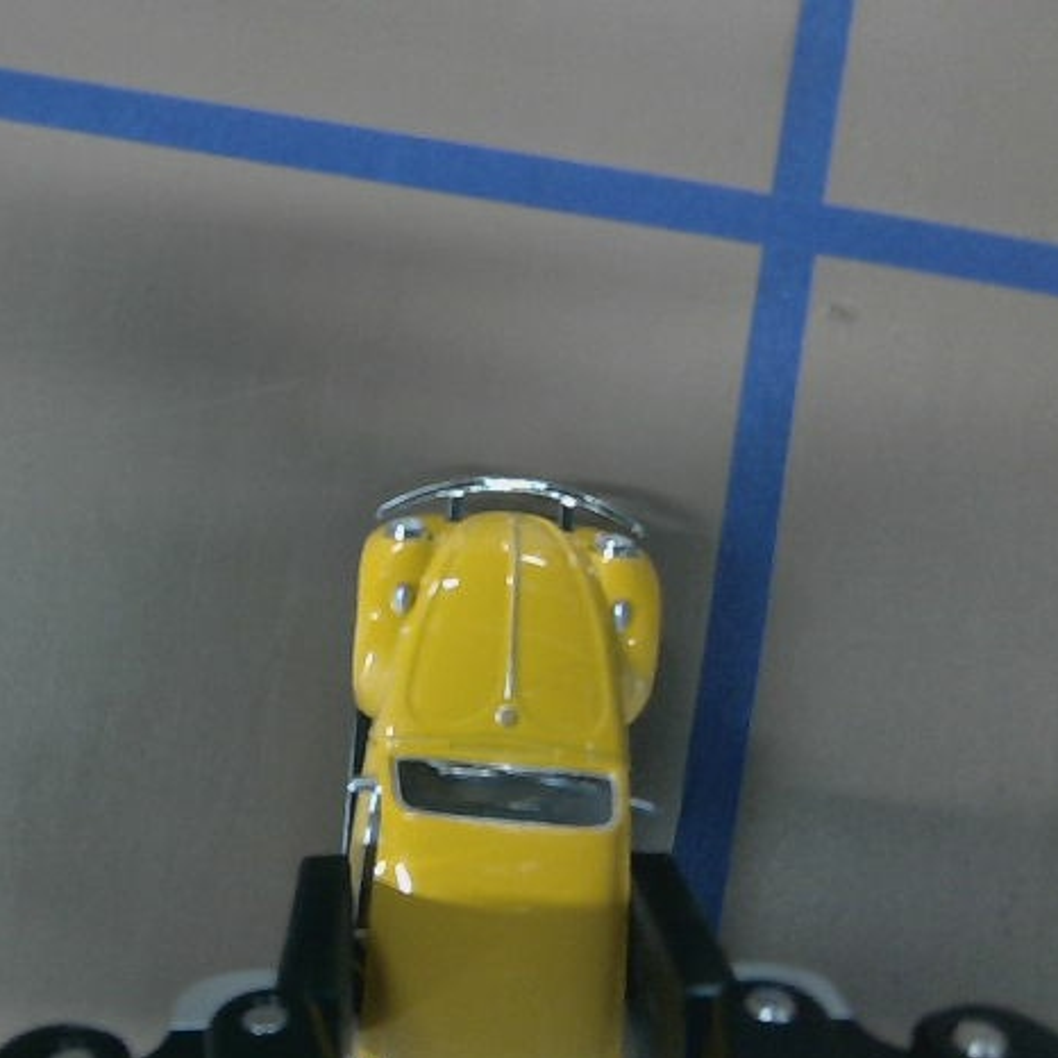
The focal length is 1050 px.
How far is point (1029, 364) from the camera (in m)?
0.198
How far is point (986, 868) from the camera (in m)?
0.189
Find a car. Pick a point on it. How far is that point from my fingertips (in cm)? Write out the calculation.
Where the fingertips would meet: at (482, 926), depth ≈ 16.0 cm
Car: at (502, 752), depth ≈ 14.4 cm
Ahead = object depth - fingertip depth = 14.4 - 16.0 = -1.6 cm
Right of the fingertips ≈ 0.2 cm
Down from the fingertips ≈ -3.0 cm
Total distance = √(ahead² + right² + down²) = √((-1.6)² + 0.2² + (-3.0)²) = 3.4 cm
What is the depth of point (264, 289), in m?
0.200
